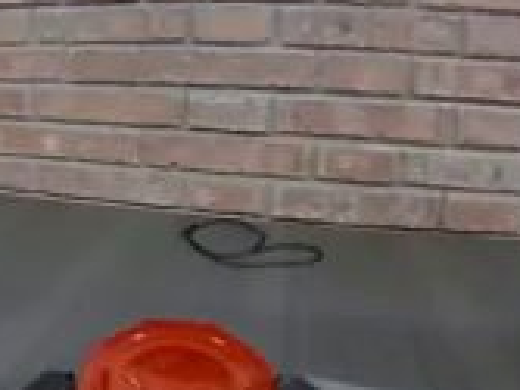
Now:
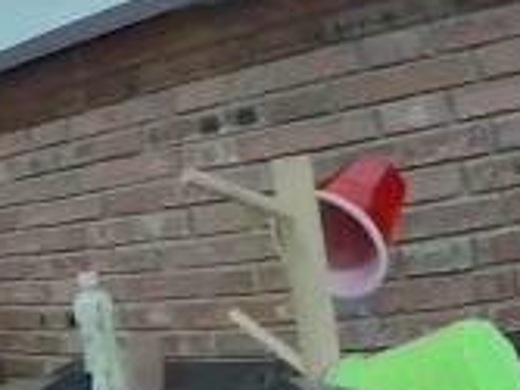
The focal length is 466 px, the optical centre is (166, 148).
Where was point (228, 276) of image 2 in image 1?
[0, 94]
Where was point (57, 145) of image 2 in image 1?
out of view
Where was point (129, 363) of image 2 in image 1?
out of view
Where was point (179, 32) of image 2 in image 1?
out of view
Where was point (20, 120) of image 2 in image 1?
out of view
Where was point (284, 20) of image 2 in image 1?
out of view
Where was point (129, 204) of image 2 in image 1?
out of view
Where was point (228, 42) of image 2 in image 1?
out of view
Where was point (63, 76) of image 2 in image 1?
out of view
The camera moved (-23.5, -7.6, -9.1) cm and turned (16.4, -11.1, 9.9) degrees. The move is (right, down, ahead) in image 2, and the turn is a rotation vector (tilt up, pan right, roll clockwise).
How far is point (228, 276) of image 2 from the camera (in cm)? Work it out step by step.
Match in image 1: (0, 94)
Lens distortion: too large to triangulate
Estimated depth ≈ 85.4 cm
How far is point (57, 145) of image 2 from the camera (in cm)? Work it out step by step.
Match in image 1: out of view, so can't triangulate
Estimated depth ≈ 103.4 cm
